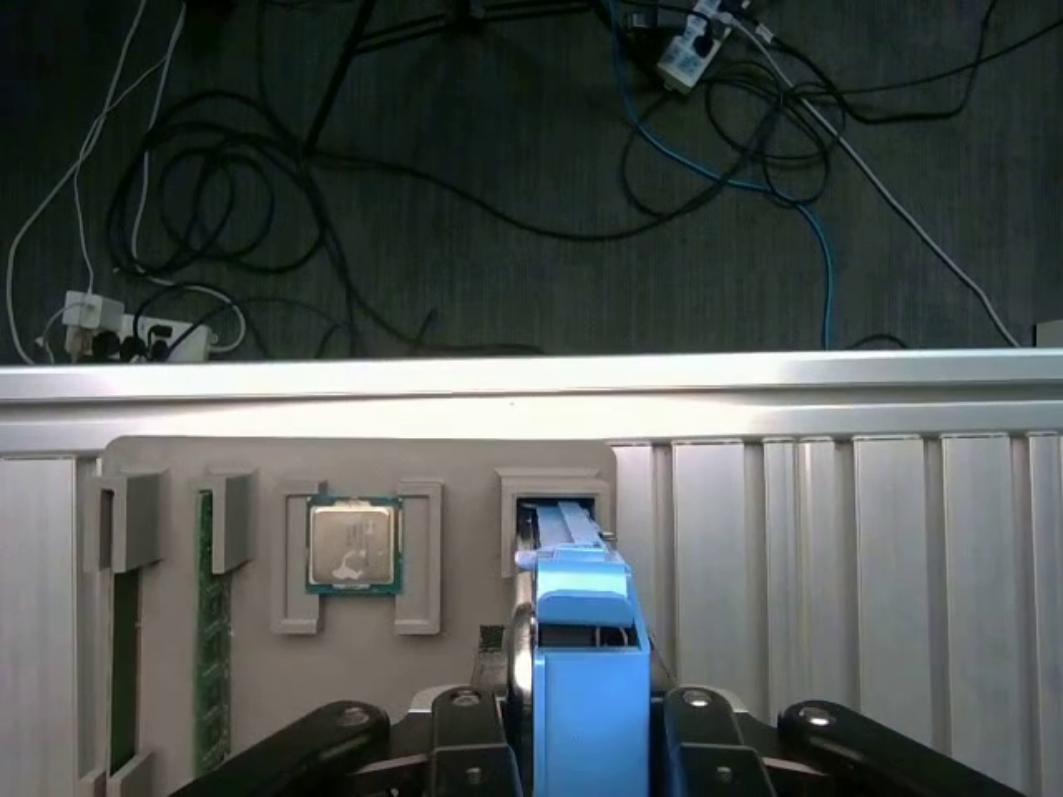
### How wide does the processor chip at pixel (352, 532) measure (millimeters)? Answer in a sentence.
The physical width of the processor chip at pixel (352, 532) comes out to 35 mm.

### At what distance from the camera does the processor chip at pixel (352, 532) appear (millimeters)? Answer in a sentence.
The processor chip at pixel (352, 532) appears at a camera distance of 251 mm.

